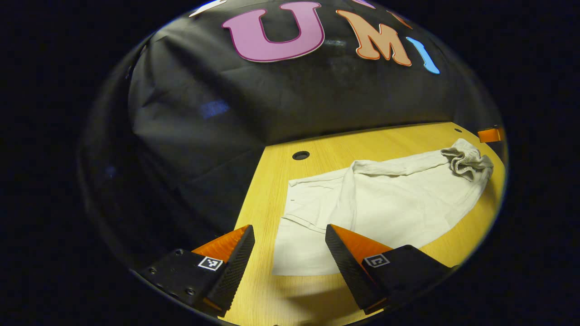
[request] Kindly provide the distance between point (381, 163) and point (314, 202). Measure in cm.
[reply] 17.6 cm
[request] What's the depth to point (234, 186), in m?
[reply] 0.554 m
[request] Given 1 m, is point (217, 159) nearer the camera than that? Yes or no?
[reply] yes
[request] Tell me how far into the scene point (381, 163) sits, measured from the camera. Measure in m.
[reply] 0.271 m
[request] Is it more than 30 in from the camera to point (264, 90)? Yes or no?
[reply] no
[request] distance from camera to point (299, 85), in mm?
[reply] 379 mm
